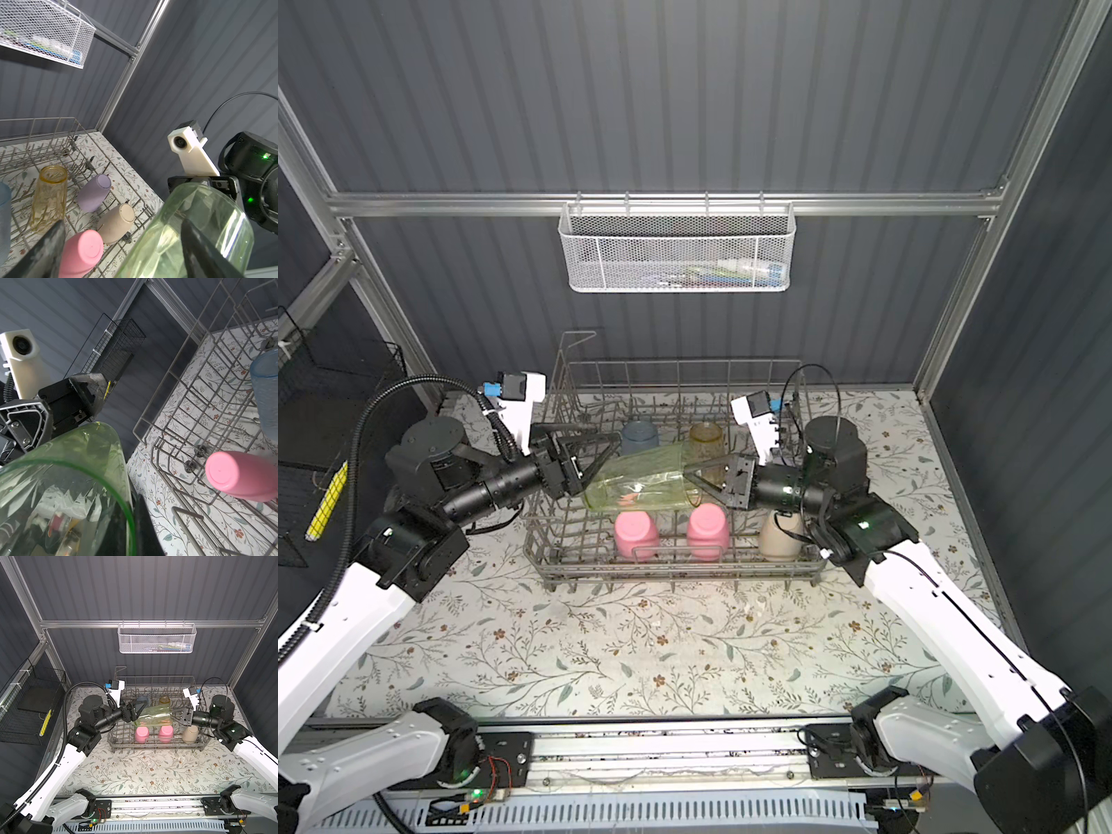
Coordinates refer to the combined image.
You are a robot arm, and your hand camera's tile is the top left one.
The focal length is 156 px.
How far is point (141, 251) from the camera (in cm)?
12.0
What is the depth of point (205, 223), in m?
0.13
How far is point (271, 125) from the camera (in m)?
0.55
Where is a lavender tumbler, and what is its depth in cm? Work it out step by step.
Pixel: (94, 192)
Endpoints: (80, 209), (108, 176)
Size in pixels = √((108 - 80)² + (209 - 176)²) = 43 px
Actual size ≈ 12.7 cm
Depth = focal length × actual size / size in pixels = 156 × 12.7 / 43 = 46.1 cm
